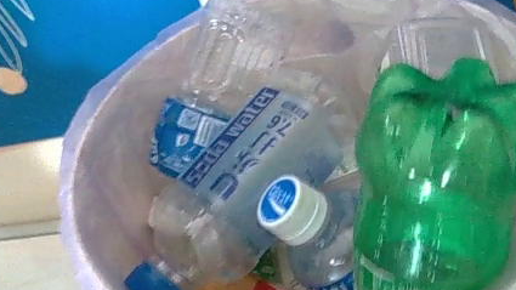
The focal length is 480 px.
Question: what's the camera-frame offset from the green bottle at <446, 198> to the blue-and-white cap at <290, 205> (left/right, up/down, forward/back)? In cm, please. Roughly is fine. Count left and up and forward as positive. Format: JSON
Answer: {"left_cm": 5, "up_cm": -1, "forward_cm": 8}

Question: Would the robot find the blue-and-white cap at <290, 205> too wide for its fingers, which open to 5 cm? Format: JSON
Answer: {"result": false}

Question: With respect to the green bottle, where is the blue label in depth from the camera: farther or closer? Format: JSON
Answer: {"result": "farther"}

